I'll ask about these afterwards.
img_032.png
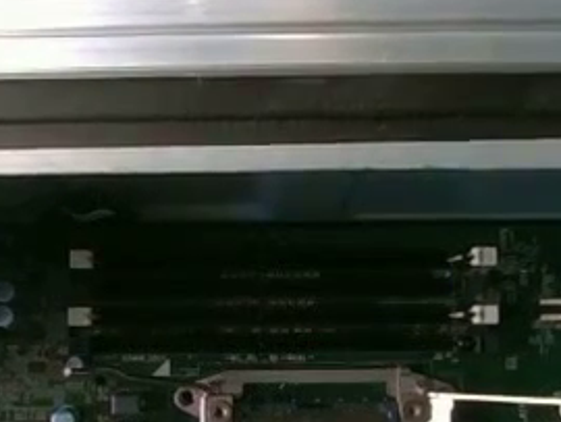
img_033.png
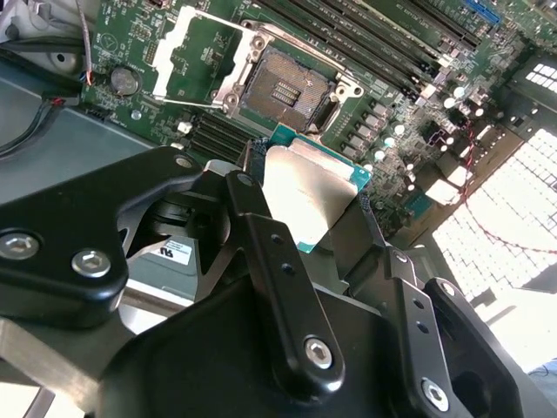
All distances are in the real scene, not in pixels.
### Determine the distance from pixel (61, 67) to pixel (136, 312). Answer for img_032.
4.2 in

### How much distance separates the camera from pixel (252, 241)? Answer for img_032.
12.3 in

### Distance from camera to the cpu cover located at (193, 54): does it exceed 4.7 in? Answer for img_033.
yes

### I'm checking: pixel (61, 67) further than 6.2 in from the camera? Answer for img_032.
yes

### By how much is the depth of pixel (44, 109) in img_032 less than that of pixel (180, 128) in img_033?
4.2 in

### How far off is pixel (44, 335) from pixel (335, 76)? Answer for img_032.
7.6 in

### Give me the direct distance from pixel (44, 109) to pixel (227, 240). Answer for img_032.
6.0 in

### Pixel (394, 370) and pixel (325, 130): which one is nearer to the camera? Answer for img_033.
pixel (394, 370)

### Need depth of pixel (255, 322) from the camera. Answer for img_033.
2.8 in

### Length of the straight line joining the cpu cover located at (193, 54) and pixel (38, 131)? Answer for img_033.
4.7 in

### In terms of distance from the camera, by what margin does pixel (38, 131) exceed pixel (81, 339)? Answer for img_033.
6.5 in

